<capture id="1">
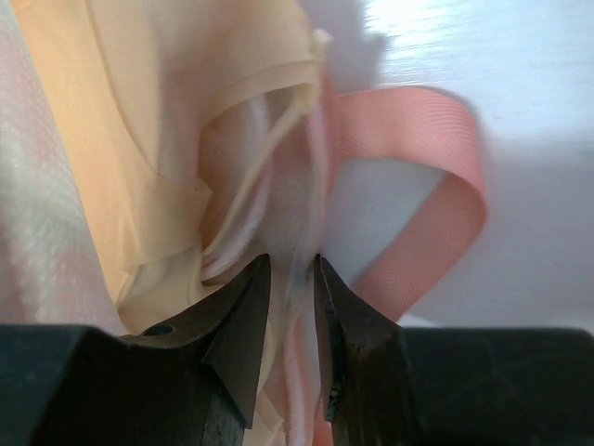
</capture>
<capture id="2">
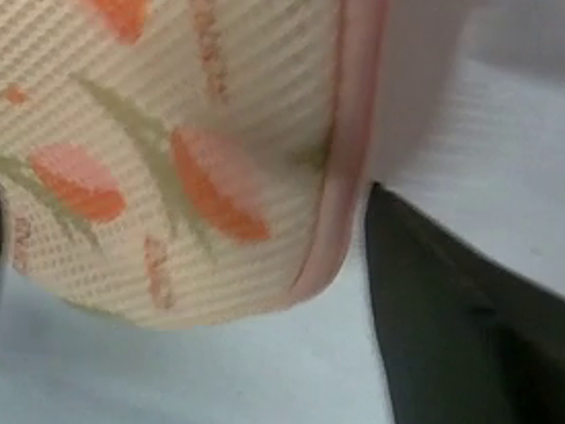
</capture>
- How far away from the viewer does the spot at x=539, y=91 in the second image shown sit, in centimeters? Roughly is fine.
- 17 centimeters
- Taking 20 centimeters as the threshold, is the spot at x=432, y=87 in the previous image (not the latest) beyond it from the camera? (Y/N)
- N
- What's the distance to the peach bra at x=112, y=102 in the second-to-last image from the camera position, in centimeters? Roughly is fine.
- 13 centimeters
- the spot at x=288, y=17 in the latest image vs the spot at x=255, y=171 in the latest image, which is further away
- the spot at x=255, y=171 in the latest image
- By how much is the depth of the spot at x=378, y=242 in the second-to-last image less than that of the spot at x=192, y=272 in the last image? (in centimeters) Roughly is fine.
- 5 centimeters
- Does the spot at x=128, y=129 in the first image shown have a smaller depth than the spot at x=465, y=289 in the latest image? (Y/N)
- N
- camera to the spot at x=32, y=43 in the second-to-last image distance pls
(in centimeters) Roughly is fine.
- 14 centimeters
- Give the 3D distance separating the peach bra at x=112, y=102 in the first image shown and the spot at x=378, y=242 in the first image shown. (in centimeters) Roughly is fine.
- 11 centimeters
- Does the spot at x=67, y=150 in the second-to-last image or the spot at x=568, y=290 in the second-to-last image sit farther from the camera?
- the spot at x=67, y=150 in the second-to-last image
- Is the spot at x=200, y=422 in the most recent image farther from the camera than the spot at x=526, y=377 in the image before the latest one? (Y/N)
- Y
